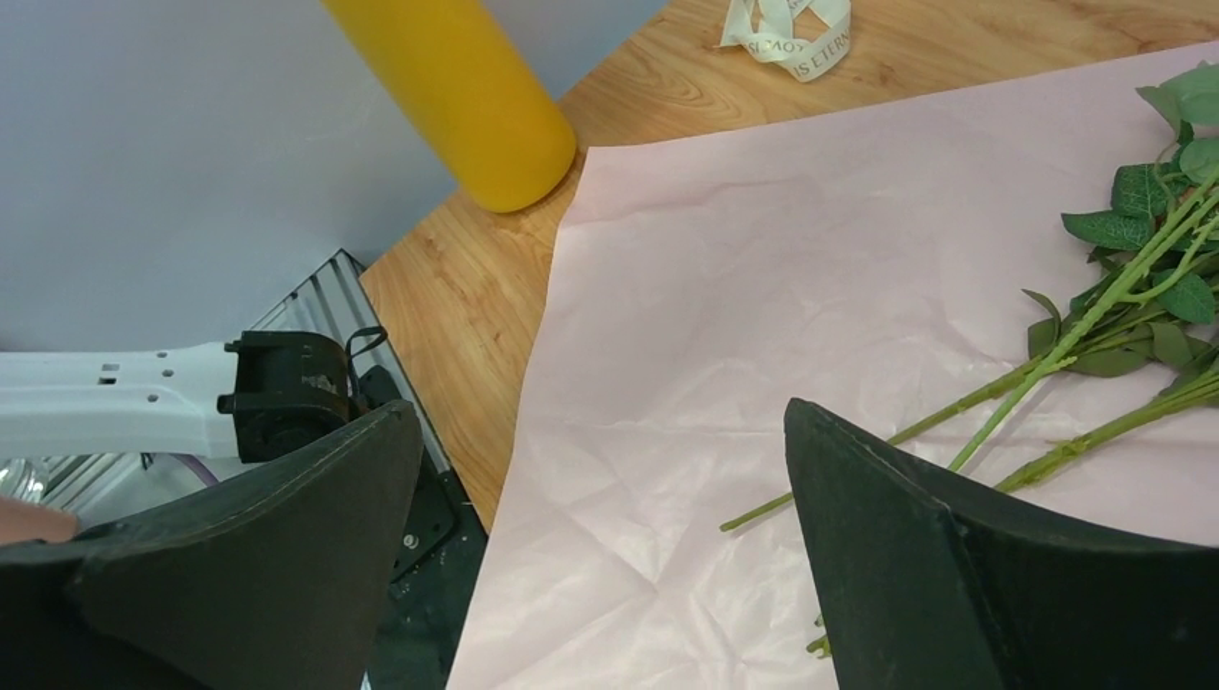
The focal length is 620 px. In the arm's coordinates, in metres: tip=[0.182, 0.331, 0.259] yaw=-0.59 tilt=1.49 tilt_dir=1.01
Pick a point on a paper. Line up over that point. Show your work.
Paper: at (801, 258)
Spot straight below the gripper: (785, 607)
Gap right in the picture ≈ 0.051 m
Gap up in the picture ≈ 0.223 m
Picture right, in the arm's axes = (cos(yaw), sin(yaw)) = (cos(-0.59), sin(-0.59)) = (0.831, -0.556)
Picture up, in the arm's axes = (-sin(yaw), cos(yaw)) = (0.556, 0.831)
Move = gap right × picture right + gap up × picture up = 0.051 × (0.831, -0.556) + 0.223 × (0.556, 0.831) = (0.166, 0.157) m
Goal = tip + move = (0.182, 0.331) + (0.166, 0.157) = (0.348, 0.488) m
Length of the move = √(0.166² + 0.157²) = 0.228 m
Lined up already (within 0.02 m)? 0.228 ≥ 0.02, so no
